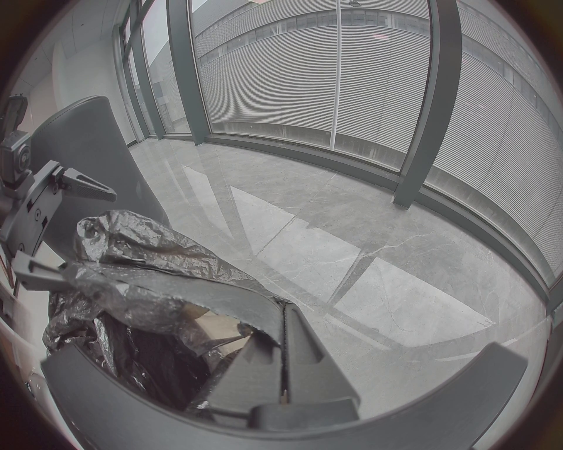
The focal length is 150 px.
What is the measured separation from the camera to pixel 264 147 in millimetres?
817

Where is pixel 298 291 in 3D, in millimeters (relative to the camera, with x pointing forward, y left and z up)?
(315, -37, -144)

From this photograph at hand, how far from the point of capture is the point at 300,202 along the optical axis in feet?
1.681

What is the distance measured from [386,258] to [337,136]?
0.567m

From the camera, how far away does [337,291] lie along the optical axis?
1.002ft

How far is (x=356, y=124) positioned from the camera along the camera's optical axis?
52.9cm

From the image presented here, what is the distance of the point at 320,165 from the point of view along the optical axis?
2.244 ft

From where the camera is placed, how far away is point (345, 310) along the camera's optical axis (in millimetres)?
275

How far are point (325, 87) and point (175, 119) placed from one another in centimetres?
184.2

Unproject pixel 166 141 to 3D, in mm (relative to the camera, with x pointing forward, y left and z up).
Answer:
(1576, 1544, 1130)

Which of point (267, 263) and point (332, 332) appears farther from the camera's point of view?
point (267, 263)

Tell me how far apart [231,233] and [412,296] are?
1.671 feet

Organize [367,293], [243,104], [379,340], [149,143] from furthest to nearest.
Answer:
[149,143] → [243,104] → [367,293] → [379,340]

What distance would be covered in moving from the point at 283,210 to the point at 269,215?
48 millimetres

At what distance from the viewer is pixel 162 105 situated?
4.400ft

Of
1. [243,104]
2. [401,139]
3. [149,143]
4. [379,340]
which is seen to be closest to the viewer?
[379,340]

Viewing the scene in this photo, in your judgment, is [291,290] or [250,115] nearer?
[291,290]

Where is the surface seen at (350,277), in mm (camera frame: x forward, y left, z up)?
(324, -163, -123)

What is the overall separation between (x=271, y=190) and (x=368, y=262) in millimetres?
411

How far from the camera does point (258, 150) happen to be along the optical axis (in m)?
0.856

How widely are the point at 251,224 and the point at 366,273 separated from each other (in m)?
0.344

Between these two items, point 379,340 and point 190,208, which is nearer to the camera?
point 379,340

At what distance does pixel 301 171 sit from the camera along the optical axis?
0.659 meters
